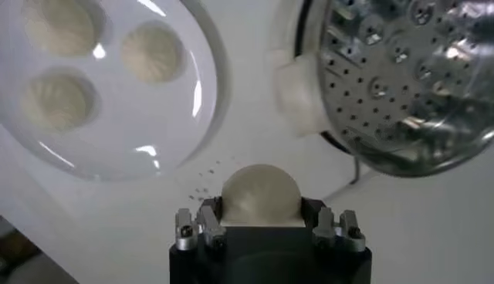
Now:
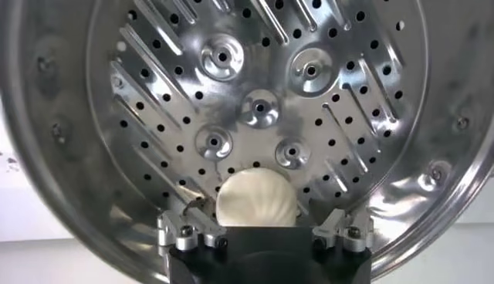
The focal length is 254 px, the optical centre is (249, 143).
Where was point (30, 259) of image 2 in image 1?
hidden
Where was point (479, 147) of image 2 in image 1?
out of view
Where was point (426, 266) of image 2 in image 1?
out of view
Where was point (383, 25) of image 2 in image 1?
out of view
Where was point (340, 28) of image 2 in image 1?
out of view
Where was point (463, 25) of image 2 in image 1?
out of view
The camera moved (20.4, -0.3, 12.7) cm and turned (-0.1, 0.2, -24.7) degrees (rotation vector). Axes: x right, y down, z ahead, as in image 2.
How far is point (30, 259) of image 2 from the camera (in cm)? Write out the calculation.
Match in image 1: hidden, so can't triangulate
Depth ≈ 42.4 cm
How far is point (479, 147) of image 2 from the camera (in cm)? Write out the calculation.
Match in image 1: out of view, so can't triangulate
Depth ≈ 16.6 cm
